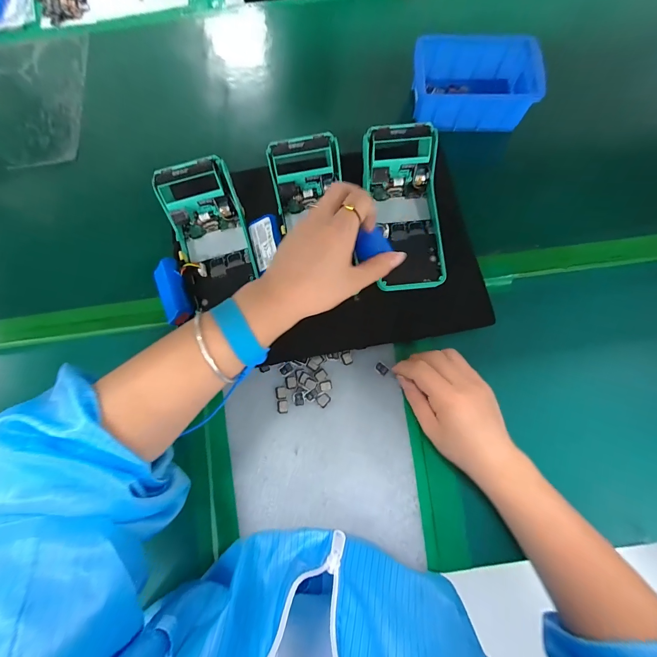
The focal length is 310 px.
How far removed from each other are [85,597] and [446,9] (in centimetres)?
86.3

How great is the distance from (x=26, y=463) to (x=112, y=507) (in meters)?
0.06

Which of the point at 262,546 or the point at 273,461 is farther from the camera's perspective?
the point at 273,461

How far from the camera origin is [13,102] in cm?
43.8

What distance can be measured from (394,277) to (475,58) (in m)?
0.32

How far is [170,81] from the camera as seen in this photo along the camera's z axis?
55.3 cm

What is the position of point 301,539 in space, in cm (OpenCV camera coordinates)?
(-2.2, 17.2, 25.5)

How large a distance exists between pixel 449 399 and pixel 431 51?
419 millimetres

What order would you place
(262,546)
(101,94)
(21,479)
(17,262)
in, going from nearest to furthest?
(21,479) < (262,546) < (101,94) < (17,262)

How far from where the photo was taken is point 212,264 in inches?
13.82

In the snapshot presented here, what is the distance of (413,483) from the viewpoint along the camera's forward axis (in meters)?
0.32

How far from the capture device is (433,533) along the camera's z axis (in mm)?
316

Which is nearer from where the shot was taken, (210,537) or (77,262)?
(210,537)

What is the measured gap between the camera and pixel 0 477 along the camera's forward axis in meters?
0.19

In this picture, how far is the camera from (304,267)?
261mm

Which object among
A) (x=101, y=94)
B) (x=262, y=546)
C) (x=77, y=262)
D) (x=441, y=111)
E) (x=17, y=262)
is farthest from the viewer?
(x=77, y=262)

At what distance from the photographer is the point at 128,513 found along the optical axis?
20.4cm

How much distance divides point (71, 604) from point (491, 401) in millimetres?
318

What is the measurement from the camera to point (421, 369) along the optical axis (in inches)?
11.81

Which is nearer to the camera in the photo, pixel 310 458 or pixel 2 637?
pixel 2 637

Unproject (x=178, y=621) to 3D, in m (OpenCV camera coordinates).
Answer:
(-0.098, 0.192, 0.204)

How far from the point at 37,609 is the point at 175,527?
0.630 ft

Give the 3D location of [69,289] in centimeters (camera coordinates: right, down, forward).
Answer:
(-51.7, -7.7, 62.5)
